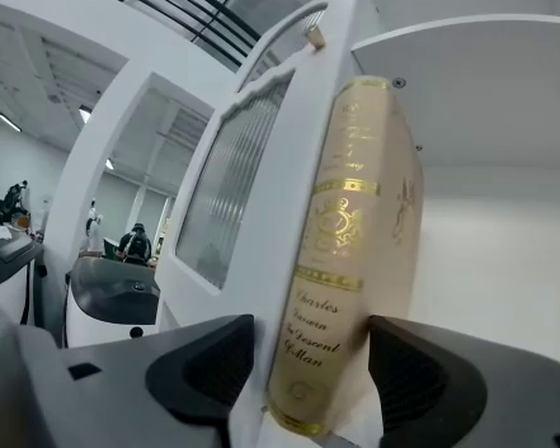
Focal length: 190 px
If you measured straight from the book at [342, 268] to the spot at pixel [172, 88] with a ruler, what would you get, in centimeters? ~195.6 cm
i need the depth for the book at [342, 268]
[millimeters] ~85 mm
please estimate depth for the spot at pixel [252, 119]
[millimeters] ~229 mm
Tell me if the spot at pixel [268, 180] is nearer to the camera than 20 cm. Yes
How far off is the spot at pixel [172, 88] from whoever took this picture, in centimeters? ~134.2 cm
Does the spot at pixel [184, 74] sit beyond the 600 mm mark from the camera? Yes
